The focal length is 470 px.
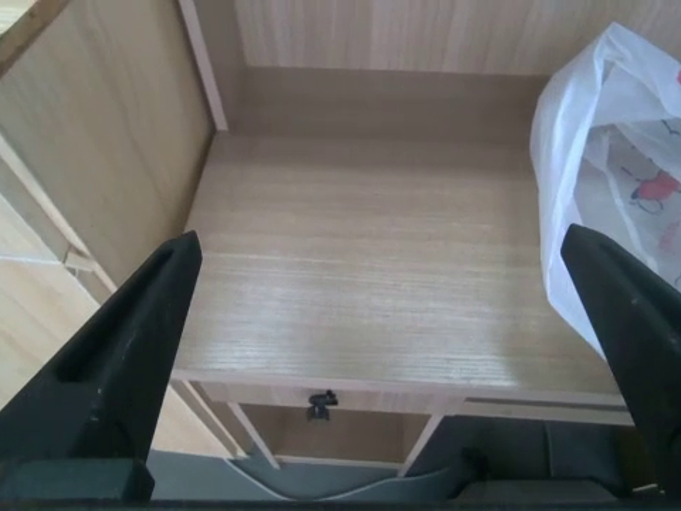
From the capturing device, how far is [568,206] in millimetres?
420

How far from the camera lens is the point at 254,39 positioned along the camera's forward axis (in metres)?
0.630

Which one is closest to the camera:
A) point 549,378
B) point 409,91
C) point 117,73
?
point 117,73

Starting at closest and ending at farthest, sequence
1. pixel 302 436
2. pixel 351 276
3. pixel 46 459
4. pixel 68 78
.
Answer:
1. pixel 46 459
2. pixel 68 78
3. pixel 351 276
4. pixel 302 436

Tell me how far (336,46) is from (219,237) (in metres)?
0.321

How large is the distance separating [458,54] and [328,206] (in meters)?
0.298

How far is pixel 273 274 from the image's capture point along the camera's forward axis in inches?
18.49

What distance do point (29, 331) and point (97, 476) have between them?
499mm

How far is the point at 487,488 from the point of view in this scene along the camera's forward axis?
977 millimetres

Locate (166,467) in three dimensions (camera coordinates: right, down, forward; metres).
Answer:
(-0.374, 0.453, 0.992)

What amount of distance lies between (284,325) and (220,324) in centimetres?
6.0

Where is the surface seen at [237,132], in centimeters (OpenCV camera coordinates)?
(-13.0, -15.1, 58.5)

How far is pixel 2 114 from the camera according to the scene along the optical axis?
10.63 inches

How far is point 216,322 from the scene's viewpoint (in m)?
0.440

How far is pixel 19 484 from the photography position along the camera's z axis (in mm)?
62

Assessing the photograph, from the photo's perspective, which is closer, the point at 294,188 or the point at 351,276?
the point at 351,276

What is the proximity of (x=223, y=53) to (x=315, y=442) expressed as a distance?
70.5cm

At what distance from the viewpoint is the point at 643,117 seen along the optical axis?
507 millimetres

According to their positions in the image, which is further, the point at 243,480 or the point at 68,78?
the point at 243,480

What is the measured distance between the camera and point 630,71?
478mm

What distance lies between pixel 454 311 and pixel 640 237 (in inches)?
8.86

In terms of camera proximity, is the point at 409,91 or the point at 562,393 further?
the point at 409,91

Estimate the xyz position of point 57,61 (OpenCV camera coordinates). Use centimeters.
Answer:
(-18.9, -12.9, 31.2)
